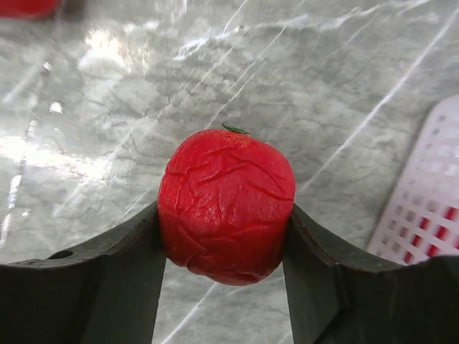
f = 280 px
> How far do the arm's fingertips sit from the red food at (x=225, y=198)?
4.4 centimeters.
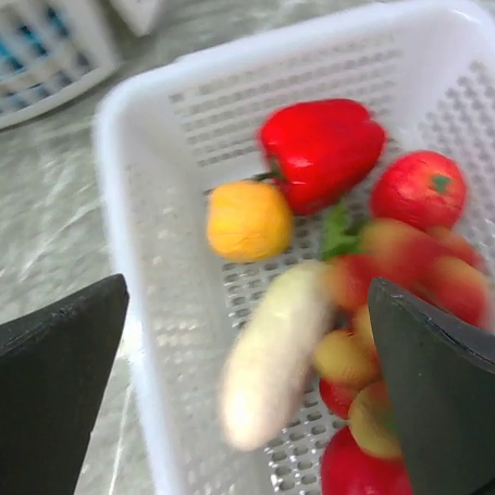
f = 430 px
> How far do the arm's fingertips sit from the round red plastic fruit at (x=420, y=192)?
17.8 centimeters.
